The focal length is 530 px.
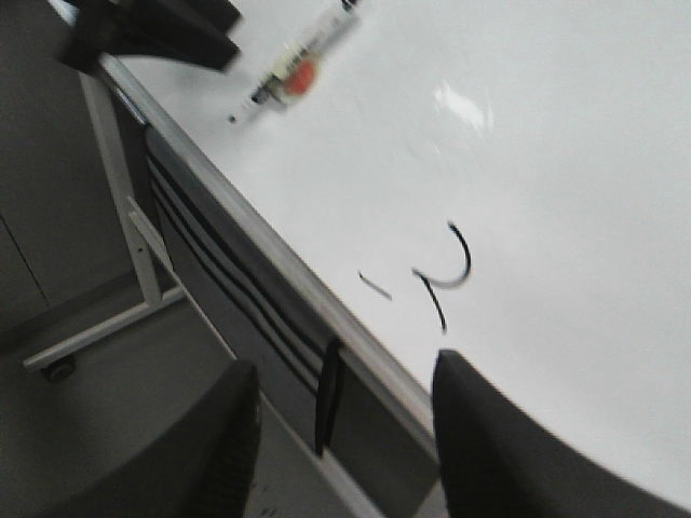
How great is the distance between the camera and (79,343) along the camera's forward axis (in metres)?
1.17

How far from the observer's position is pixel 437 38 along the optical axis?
0.33 meters

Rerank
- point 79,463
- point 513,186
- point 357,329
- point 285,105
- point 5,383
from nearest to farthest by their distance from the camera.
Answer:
1. point 513,186
2. point 357,329
3. point 285,105
4. point 79,463
5. point 5,383

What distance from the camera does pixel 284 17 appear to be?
406 mm

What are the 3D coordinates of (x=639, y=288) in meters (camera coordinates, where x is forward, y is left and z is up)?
(0.251, -0.136, -0.019)

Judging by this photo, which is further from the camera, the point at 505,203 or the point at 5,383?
the point at 5,383

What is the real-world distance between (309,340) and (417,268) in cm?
20.2

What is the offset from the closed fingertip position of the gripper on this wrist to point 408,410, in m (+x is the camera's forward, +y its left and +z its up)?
(0.209, -0.035, -0.068)

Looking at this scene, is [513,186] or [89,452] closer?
[513,186]

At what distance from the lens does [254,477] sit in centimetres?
10.1

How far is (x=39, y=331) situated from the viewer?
1191 millimetres

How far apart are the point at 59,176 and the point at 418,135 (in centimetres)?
82.0

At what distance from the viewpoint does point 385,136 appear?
34.5cm

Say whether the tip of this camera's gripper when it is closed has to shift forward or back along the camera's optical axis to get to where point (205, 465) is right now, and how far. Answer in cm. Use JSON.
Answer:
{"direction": "back", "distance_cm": 4.5}

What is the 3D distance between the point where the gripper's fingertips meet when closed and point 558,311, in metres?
0.19

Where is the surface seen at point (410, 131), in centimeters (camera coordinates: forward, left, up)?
(33.5, -3.8, 7.4)

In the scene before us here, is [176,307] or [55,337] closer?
[55,337]

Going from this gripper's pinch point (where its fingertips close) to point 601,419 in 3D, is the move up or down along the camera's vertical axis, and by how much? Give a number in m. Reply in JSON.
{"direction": "down", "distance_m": 0.053}

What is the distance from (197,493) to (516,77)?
28.4 centimetres

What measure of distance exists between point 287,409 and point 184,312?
730 mm

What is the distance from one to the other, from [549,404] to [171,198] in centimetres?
51.2

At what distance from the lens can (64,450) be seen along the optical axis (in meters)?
1.07

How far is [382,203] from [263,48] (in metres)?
0.17

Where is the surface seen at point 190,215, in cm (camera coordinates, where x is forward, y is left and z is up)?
(60.7, 18.3, 3.7)

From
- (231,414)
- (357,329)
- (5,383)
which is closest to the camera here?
(231,414)

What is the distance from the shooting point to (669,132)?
0.24m

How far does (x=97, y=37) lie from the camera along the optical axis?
30.1cm
